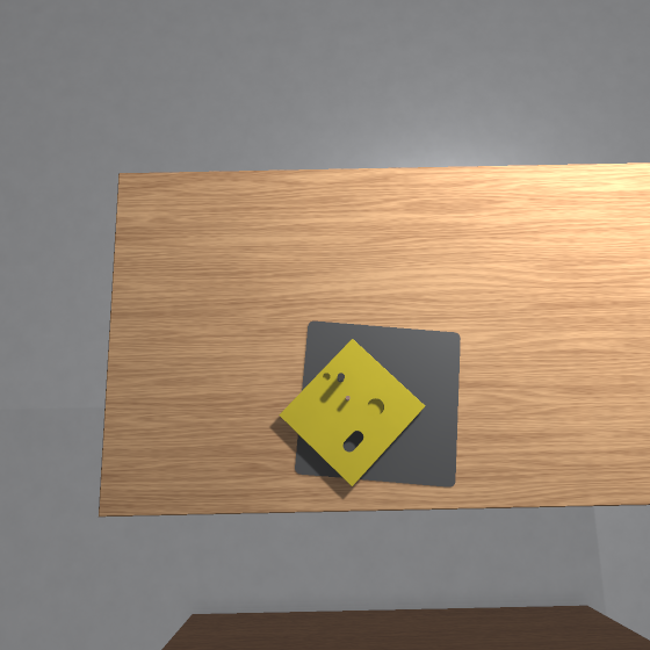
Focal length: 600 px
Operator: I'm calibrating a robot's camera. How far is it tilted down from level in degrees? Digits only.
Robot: 77
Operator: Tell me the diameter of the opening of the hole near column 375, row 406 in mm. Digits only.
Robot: 29
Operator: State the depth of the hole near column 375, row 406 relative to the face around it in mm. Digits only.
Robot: 8
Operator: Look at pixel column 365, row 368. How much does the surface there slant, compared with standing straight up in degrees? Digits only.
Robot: 90
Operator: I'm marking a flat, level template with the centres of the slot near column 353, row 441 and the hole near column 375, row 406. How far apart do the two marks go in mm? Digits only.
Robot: 70
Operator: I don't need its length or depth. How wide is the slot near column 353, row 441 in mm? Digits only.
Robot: 22
